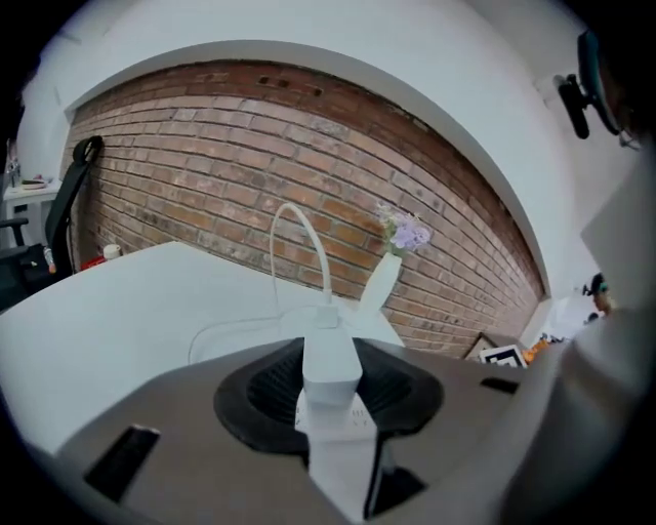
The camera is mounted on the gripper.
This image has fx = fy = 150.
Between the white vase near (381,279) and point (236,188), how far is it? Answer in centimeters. 52.4cm.
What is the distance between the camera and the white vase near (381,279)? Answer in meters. 0.434m.
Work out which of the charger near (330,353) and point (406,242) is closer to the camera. The charger near (330,353).
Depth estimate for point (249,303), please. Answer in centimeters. 33.1cm.
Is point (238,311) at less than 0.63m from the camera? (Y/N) Y.
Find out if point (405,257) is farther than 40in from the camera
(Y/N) N.
